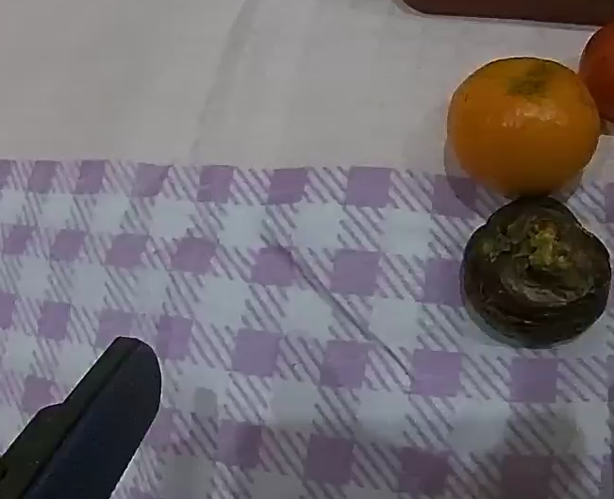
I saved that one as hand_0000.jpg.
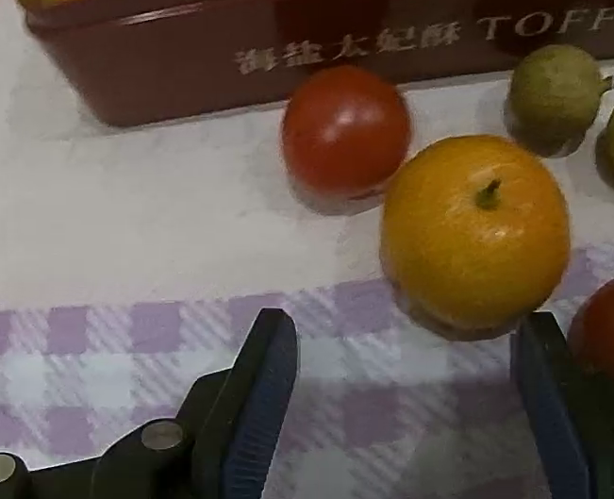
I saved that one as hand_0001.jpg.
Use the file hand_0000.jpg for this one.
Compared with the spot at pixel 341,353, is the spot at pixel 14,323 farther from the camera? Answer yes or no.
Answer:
Yes
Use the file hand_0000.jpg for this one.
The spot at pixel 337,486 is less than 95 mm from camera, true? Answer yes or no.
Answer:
No
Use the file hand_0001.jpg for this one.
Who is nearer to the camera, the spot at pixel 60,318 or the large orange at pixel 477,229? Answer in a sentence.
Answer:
Pretty sure it's the large orange at pixel 477,229.
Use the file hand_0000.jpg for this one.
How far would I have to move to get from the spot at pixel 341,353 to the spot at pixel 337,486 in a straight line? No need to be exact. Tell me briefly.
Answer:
approx 36 mm
